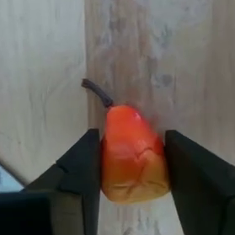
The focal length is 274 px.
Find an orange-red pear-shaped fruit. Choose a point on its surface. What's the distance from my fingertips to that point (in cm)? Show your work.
Where the fingertips would meet: at (134, 139), depth ≈ 11.0 cm
Orange-red pear-shaped fruit: at (129, 161), depth ≈ 8.6 cm
Forward = object depth − fingertip depth = 8.6 − 11.0 = -2.4 cm
Right of the fingertips ≈ -0.4 cm
Down from the fingertips ≈ 0.3 cm
Distance = √(forward² + right² + down²) = √((-2.4)² + (-0.4)² + 0.3²) = 2.5 cm
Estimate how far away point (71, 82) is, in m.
0.106
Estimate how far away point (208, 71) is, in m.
0.099
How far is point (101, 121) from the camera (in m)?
0.109
